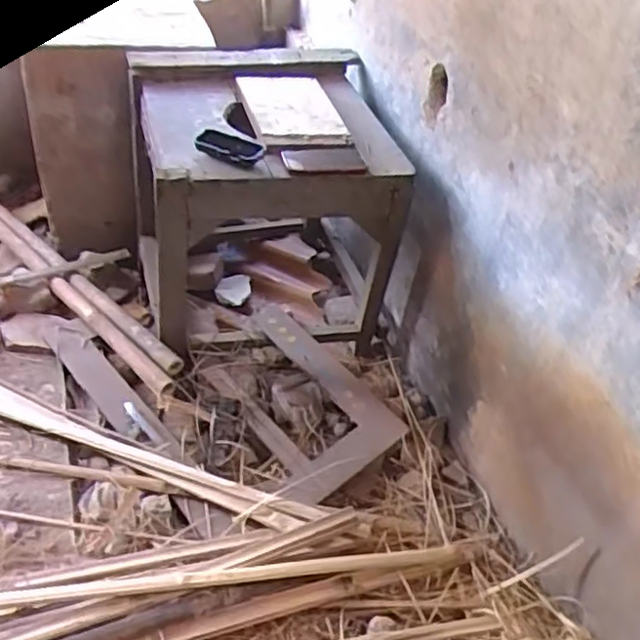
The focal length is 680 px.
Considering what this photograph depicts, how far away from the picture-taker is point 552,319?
3.052 feet

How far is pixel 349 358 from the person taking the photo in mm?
1429

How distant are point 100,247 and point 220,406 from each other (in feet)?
1.801

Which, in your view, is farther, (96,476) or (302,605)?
(96,476)

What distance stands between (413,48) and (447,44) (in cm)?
12.4

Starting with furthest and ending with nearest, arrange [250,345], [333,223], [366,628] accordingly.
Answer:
[333,223] > [250,345] > [366,628]

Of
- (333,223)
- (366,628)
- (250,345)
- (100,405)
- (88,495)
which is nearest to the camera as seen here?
(366,628)

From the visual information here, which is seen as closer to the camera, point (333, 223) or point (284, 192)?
point (284, 192)

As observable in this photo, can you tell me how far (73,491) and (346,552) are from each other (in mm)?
439

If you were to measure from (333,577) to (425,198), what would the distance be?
63.3 cm

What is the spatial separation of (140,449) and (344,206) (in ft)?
1.711

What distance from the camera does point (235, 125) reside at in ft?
3.924

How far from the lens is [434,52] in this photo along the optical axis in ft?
3.614

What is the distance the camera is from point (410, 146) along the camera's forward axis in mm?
1291

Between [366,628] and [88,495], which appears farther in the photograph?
[88,495]

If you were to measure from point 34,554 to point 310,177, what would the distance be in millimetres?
692

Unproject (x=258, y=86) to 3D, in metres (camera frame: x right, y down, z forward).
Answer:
(-0.124, -0.469, 1.364)

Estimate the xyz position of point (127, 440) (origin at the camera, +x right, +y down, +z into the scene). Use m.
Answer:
(-0.323, 0.202, 1.140)

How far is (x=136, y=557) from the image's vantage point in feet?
3.229

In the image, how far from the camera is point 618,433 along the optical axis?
0.837 m

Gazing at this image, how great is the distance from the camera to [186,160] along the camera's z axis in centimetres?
112.2

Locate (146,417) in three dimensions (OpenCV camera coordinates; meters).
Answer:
(-0.302, 0.169, 1.183)

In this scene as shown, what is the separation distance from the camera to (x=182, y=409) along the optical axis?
1.212 metres
